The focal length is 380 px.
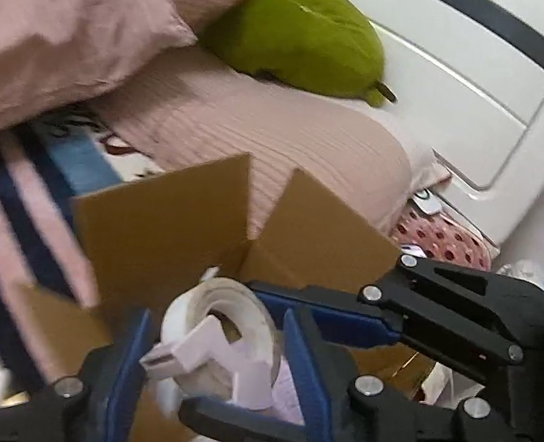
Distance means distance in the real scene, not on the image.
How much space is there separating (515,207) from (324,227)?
0.533 metres

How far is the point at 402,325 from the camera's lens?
121mm

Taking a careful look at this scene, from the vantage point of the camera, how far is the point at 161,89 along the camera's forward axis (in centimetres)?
51.1

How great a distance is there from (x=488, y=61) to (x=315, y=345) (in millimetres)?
679

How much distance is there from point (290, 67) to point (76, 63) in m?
0.348

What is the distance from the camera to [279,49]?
581 millimetres

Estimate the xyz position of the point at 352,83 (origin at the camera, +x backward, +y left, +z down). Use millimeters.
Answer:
(-606, -144, -233)

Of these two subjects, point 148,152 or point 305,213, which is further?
point 148,152

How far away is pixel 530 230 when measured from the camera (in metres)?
0.625

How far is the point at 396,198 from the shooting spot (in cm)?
51.5

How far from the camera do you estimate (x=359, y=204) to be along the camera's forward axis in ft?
1.455

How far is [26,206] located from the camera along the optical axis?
1.173ft

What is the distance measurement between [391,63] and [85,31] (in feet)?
1.801

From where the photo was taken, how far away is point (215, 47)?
63.3 cm

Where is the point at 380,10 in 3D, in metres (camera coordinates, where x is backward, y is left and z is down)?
(-0.643, -0.230, -0.414)

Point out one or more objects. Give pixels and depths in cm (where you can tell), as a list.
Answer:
- white headboard (464, 6): 54.6 cm
- open cardboard box (158, 232): 22.2 cm
- green plush toy (298, 36): 56.4 cm
- white tape roll (219, 324)

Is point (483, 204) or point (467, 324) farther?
point (483, 204)

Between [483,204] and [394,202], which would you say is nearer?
[394,202]
